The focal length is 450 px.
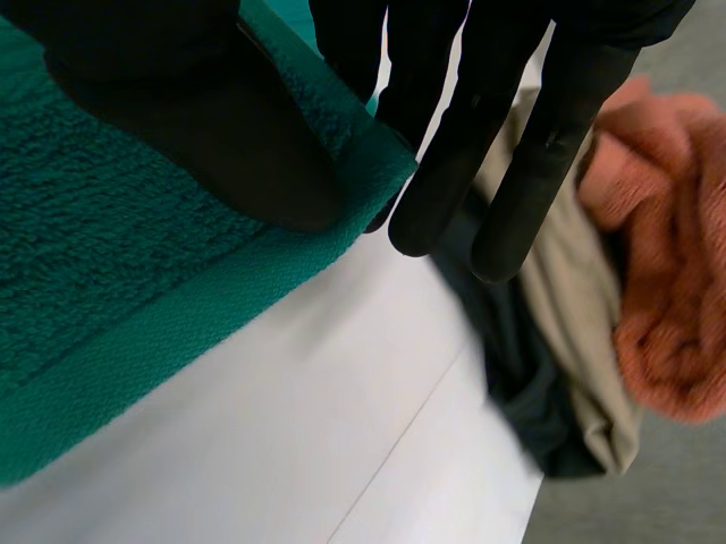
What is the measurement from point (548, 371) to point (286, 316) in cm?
16.5

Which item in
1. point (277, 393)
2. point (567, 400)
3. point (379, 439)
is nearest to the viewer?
point (277, 393)

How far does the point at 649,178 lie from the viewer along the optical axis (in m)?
0.22

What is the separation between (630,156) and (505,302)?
0.330ft

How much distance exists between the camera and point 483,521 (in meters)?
0.26

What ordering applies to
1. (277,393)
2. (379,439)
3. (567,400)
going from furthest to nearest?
1. (567,400)
2. (379,439)
3. (277,393)

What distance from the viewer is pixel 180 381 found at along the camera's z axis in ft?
0.51

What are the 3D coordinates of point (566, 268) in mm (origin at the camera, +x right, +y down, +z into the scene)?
(116, 0, 248)

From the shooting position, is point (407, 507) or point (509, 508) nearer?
point (407, 507)

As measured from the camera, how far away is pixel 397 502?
216mm

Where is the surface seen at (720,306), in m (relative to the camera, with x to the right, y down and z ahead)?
(0.177, 0.019, 0.217)

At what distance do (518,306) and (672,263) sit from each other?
0.08m

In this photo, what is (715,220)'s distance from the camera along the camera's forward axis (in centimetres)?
20.2

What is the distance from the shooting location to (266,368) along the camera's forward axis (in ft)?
0.59

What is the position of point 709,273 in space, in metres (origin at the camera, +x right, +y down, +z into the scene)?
(0.172, 0.003, 0.218)

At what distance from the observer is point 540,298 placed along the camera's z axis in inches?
10.09

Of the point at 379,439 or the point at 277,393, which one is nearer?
the point at 277,393

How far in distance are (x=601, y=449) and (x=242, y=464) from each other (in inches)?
8.45

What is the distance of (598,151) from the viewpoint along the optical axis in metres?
0.23

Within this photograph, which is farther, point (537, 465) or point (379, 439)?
point (537, 465)

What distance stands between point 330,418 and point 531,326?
13.6 centimetres

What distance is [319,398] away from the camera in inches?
7.73

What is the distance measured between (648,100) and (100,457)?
0.28m
